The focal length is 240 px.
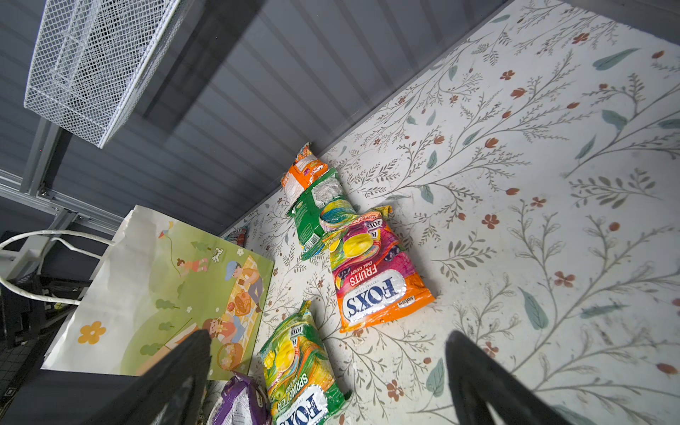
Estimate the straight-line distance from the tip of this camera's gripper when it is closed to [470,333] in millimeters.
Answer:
218

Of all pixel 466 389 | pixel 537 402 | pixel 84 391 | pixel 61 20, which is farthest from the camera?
pixel 84 391

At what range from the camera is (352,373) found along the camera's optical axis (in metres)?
0.30

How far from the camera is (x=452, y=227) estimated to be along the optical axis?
300 millimetres

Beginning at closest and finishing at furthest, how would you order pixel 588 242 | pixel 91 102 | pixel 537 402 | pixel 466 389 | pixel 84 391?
pixel 537 402
pixel 466 389
pixel 588 242
pixel 91 102
pixel 84 391

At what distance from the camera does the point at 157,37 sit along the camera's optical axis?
325 mm

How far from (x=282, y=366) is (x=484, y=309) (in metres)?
0.27

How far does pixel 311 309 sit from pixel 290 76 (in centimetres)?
43.1

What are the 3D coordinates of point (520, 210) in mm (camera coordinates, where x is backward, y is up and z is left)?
(-258, -4, -209)

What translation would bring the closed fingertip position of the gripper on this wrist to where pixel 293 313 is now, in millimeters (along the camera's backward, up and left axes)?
(-329, -126, 60)

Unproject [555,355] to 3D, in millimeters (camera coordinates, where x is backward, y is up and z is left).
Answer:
(-196, -115, -188)

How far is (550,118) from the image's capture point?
27.7cm

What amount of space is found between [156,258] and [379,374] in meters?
0.36

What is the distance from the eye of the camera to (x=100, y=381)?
0.62 meters

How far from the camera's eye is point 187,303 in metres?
0.39

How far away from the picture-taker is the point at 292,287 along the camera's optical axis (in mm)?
455

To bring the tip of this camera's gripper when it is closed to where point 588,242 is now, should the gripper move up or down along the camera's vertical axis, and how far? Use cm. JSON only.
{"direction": "up", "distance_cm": 2.1}

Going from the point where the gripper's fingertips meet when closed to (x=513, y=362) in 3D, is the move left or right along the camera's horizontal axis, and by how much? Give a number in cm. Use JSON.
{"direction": "right", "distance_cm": 16.6}

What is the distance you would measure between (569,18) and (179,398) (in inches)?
20.63

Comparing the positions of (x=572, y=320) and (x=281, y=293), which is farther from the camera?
(x=281, y=293)

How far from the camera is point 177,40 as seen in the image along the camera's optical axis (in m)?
0.44

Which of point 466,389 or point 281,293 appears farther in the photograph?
point 281,293

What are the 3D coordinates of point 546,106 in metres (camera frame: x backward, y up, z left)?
(-0.285, 0.112, -0.263)

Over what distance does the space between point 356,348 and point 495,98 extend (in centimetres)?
37.8

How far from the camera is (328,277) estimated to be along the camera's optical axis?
1.333 ft

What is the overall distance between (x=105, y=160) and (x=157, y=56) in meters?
0.41

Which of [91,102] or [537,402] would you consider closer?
[537,402]
